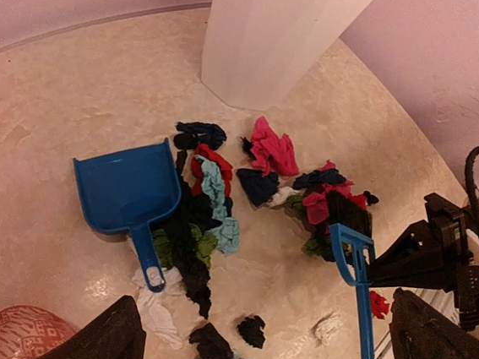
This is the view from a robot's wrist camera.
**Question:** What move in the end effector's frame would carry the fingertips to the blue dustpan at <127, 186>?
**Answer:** left by 16.3 cm, down by 8.2 cm and forward by 22.9 cm

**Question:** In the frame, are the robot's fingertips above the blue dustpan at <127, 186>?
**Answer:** no

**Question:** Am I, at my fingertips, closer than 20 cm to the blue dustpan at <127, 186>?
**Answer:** no

